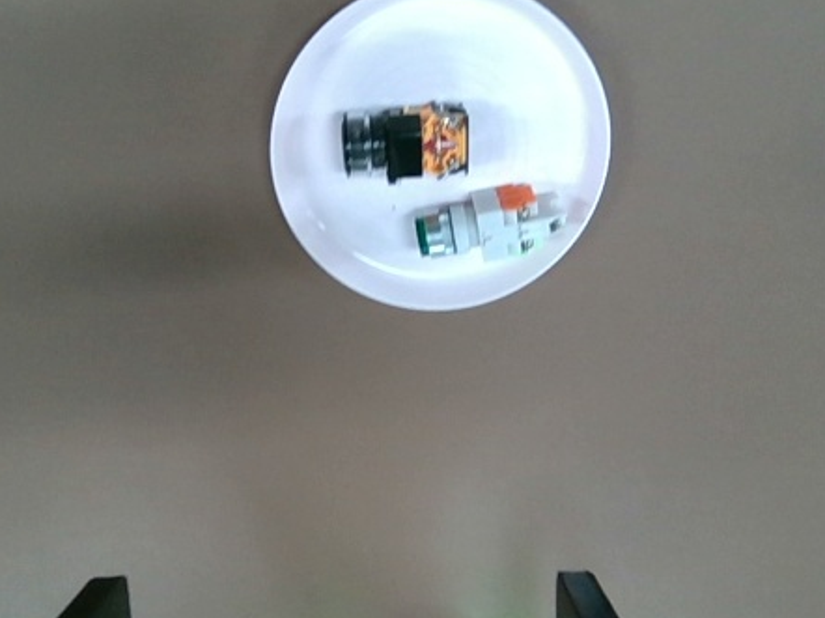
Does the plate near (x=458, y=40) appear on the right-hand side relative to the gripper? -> Yes.
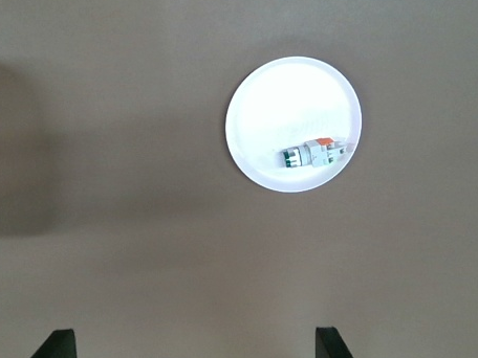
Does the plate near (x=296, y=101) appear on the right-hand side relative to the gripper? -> Yes.
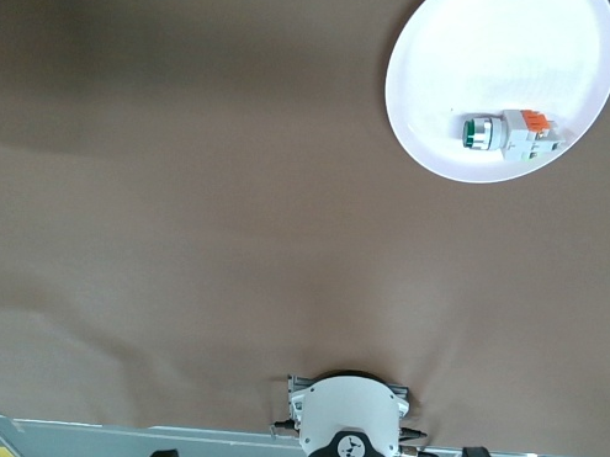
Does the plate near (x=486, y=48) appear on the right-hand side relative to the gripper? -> Yes.
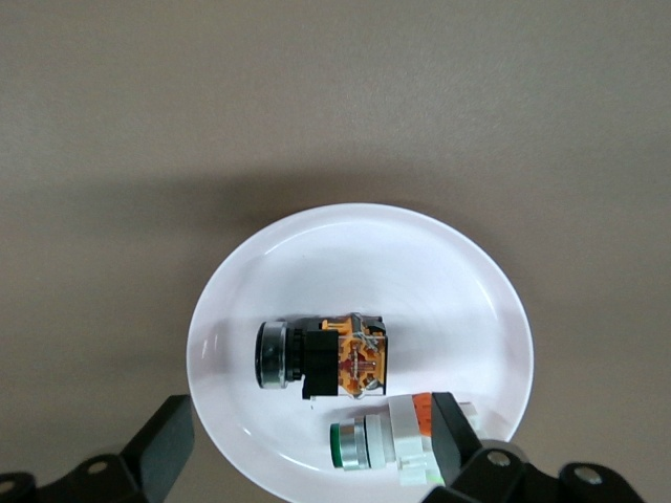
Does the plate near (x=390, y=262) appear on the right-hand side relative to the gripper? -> Yes.
